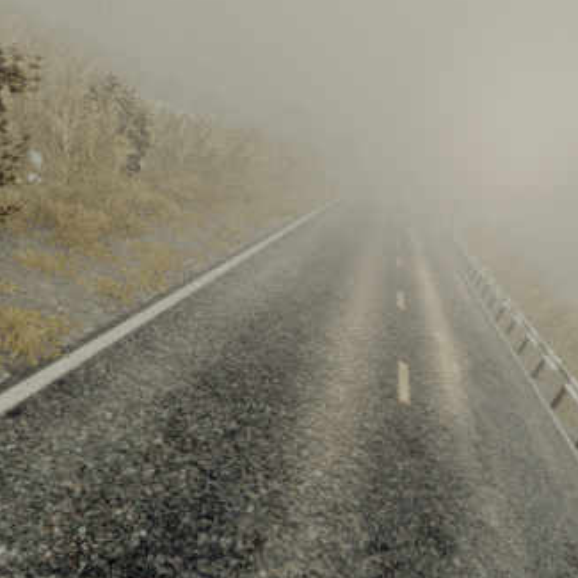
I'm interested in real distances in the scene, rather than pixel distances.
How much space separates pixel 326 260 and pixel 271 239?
1511 millimetres

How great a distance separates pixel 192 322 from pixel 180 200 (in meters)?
7.69

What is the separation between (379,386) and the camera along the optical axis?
8.18 metres

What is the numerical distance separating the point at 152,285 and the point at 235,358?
7.89 feet

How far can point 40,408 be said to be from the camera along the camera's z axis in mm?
4881

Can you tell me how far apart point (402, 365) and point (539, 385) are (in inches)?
242

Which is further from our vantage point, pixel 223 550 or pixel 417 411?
pixel 417 411

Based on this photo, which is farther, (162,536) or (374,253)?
(374,253)

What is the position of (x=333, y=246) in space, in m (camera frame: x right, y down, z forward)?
(1.42, -1.18, 17.66)

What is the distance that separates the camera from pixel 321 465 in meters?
5.52

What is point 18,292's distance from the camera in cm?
710

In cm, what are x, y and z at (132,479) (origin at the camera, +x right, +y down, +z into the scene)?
(-120, 149, 437)

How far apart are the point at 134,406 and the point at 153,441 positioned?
1.83 ft

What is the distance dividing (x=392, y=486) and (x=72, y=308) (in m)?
4.36

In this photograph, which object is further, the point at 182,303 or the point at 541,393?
the point at 541,393

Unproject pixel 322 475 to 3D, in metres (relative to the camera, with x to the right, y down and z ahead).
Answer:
(0.33, 1.83, 5.34)

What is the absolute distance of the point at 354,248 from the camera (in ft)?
62.2

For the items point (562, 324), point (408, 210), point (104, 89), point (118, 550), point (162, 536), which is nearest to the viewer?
point (118, 550)

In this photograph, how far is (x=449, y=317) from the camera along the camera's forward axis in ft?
50.0

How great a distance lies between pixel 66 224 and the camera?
32.2 feet

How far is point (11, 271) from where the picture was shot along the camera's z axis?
7.56 m

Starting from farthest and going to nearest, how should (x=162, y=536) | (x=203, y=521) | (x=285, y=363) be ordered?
(x=285, y=363) → (x=203, y=521) → (x=162, y=536)

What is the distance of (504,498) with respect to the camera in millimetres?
6415
